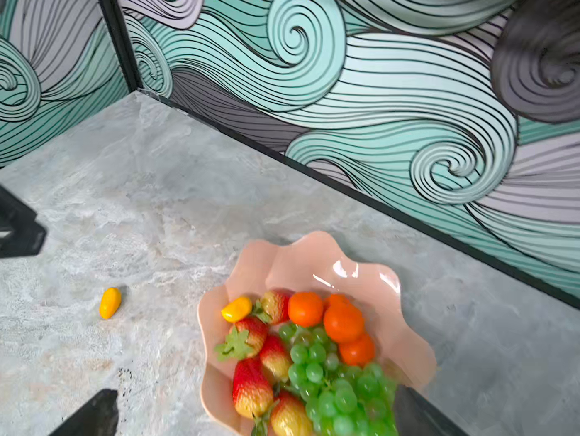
**Question:** Counting everything to the gripper's left as seen by the camera, is the little yellow fruit seen at <111, 298> one of the things counted?
**Answer:** Yes

**Question:** Which way, left or right, would I slide the gripper in a photo edit to move it away from the little yellow fruit seen at <111, 298>?
**Answer:** Right

